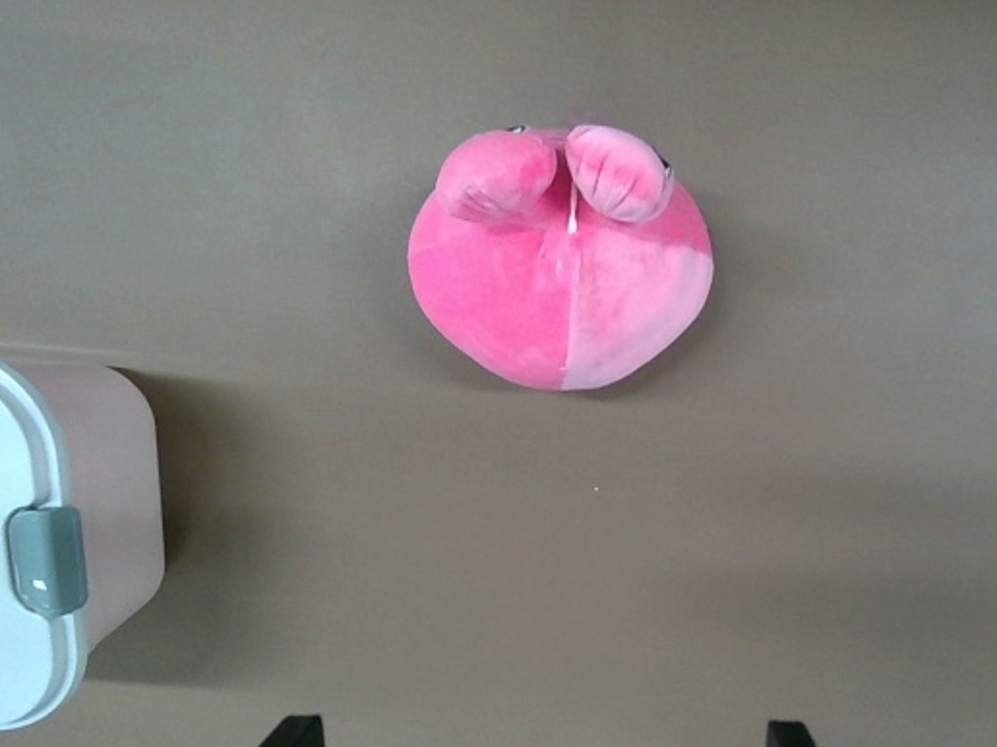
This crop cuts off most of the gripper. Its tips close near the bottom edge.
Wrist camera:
if the hand moves 6.1 inches straight ahead, does it still fall short of the plush
Answer yes or no.

yes

